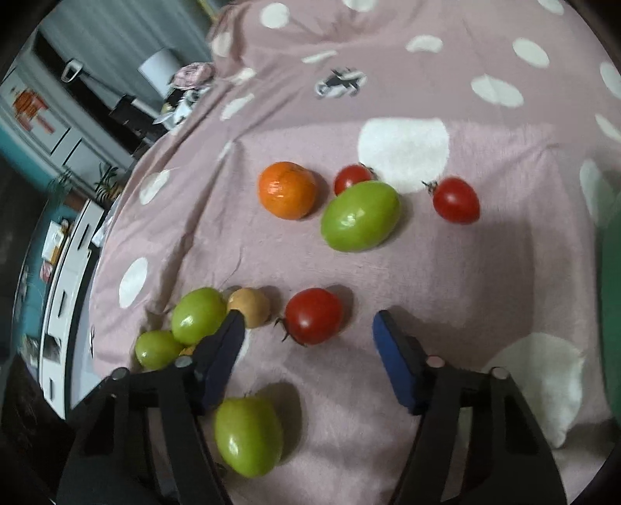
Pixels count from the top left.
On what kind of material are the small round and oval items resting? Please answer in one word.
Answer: Cloth
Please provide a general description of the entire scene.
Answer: Several small round and oval fruits or vegetables in red, green, orange and tan lie scattered on a pinkish cloth with white spots. Two dark gripper fingers reach in from the bottom of the view. A tilted room with a white set of drawers and a grey curtain is visible in the background at the left.
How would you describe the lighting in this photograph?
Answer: Dim and soft, with gentle shadows
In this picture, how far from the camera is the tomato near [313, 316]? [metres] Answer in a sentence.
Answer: I'd say 0.116 meters.
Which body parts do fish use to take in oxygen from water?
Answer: Most fish use their gills to take in oxygen from water.
